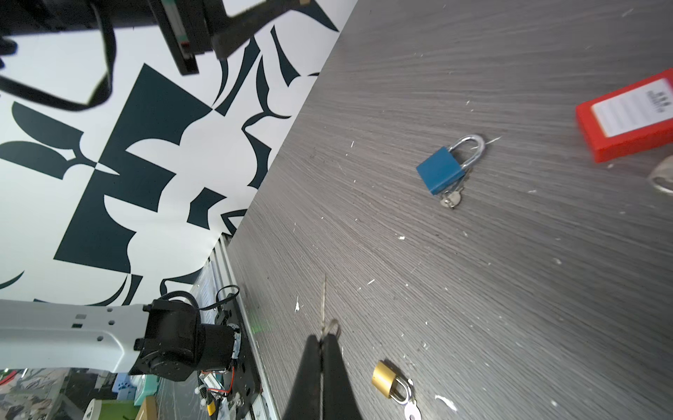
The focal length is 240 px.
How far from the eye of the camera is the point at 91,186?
0.481 m

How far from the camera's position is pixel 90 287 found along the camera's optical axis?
0.547 metres

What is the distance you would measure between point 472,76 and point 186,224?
64.0 centimetres

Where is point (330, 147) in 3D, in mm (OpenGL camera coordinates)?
(14, 108, -421)

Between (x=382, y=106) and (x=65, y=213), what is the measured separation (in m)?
0.639

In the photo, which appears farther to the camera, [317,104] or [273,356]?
[317,104]

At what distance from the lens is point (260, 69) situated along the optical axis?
0.556 m

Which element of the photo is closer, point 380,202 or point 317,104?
point 380,202

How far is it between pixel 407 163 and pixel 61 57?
0.590 metres

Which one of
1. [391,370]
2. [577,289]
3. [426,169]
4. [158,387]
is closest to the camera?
[577,289]

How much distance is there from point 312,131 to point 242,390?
1.431 feet

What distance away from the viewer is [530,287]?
0.171 m

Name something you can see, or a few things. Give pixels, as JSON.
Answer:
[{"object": "thin key", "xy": [323, 302]}]

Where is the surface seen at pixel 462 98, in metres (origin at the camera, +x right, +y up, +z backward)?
(0.157, 0.120, -0.263)

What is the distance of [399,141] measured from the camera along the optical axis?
30.8 cm

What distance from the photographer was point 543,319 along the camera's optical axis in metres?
0.161

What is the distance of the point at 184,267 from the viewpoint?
641 mm

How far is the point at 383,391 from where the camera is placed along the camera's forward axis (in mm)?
209
